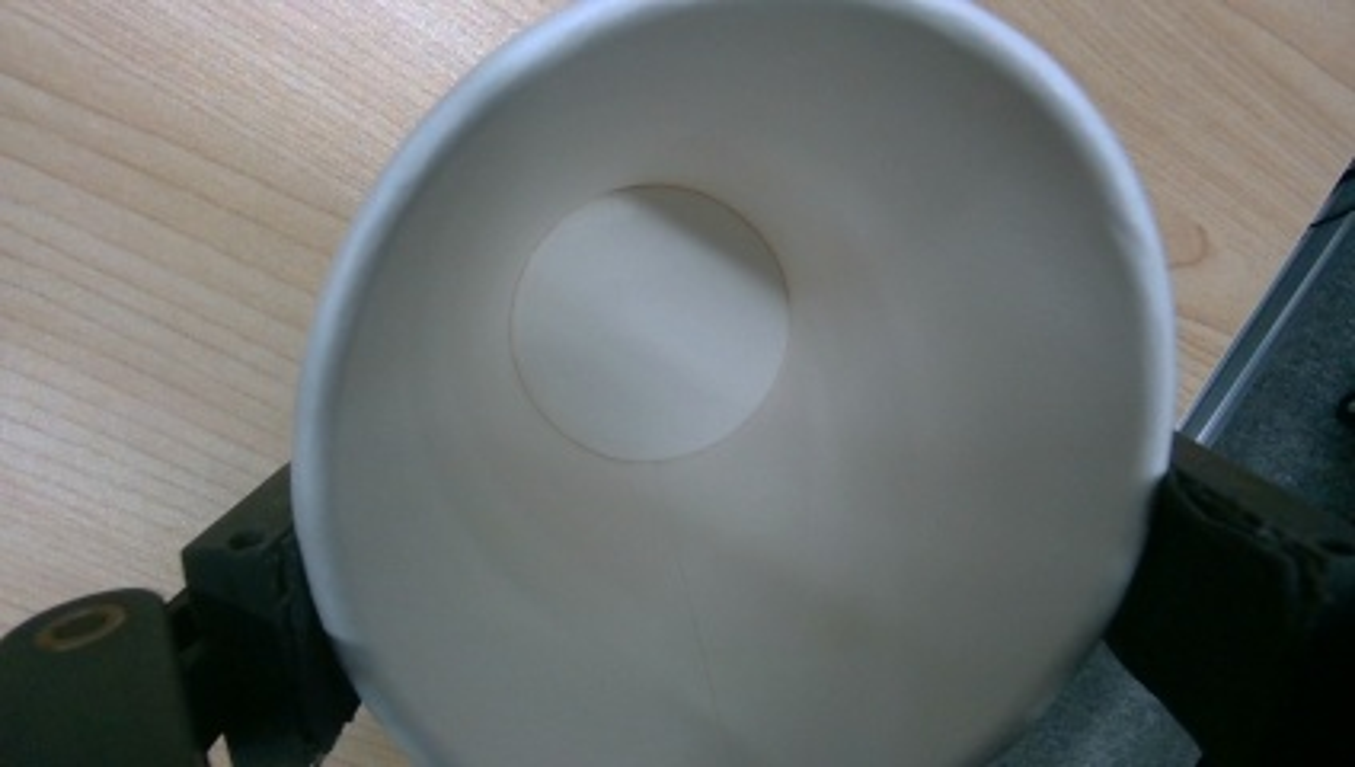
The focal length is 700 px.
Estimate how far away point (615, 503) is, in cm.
12.8
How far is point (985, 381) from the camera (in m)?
0.089
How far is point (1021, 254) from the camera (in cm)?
7.8
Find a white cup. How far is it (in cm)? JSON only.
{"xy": [736, 407], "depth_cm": 15.2}
